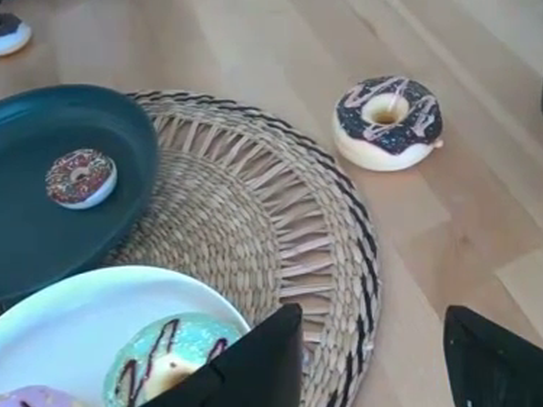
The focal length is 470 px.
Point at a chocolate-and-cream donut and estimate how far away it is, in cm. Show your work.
Pixel: (387, 112)
Endpoints: (333, 123), (442, 123)
Span in the image = 442 - 333 = 109 px
True span: about 7.8 cm
Depth = focal length * true span / span in the image = 470 * 7.8 / 109 = 33.6 cm
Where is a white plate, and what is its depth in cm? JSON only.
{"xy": [49, 343], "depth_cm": 28.4}
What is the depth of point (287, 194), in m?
0.340
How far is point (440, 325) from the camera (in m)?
0.284
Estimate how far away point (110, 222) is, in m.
0.328
